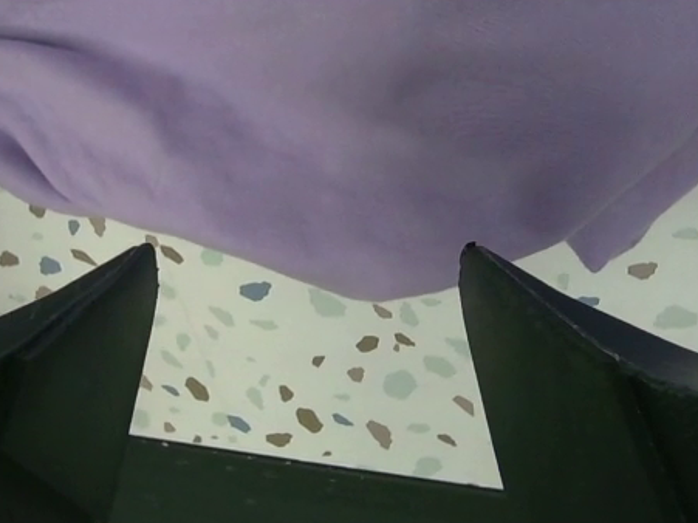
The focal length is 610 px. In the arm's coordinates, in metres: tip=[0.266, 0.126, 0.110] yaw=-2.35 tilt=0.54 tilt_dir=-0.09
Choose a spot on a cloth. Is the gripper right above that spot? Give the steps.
Cloth: pixel (260, 101)
Going straight down, the gripper lands at: (404, 120)
Gap right in the picture ≈ -0.045 m
Gap up in the picture ≈ 0.012 m
Picture right, in the arm's axes = (cos(yaw), sin(yaw)) = (cos(-2.35), sin(-2.35)) = (-0.703, -0.711)
Picture up, in the arm's axes = (-sin(yaw), cos(yaw)) = (0.711, -0.703)
Move = gap right × picture right + gap up × picture up = -0.045 × (-0.703, -0.711) + 0.012 × (0.711, -0.703) = (0.040, 0.024) m
Goal = tip + move = (0.266, 0.126) + (0.040, 0.024) = (0.306, 0.150) m
Length of the move = √(0.040² + 0.024²) = 0.047 m
Lined up (within 0.02 m)? 0.047 ≥ 0.02, so no
